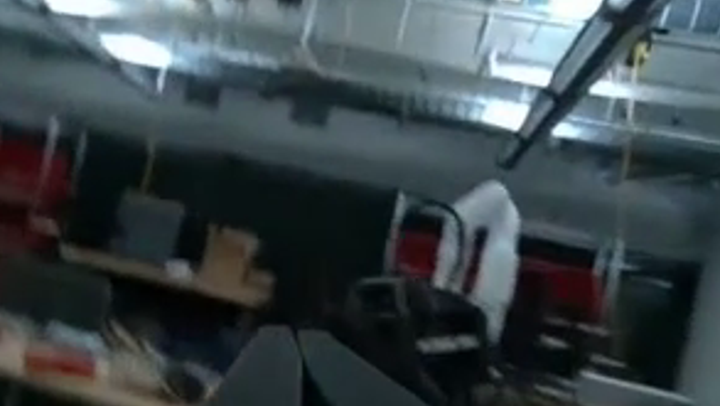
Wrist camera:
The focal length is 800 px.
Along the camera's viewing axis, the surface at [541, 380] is 2.92 m out.
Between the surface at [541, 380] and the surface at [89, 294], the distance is 1.74 m.
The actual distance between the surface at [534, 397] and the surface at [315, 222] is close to 2.71 m.
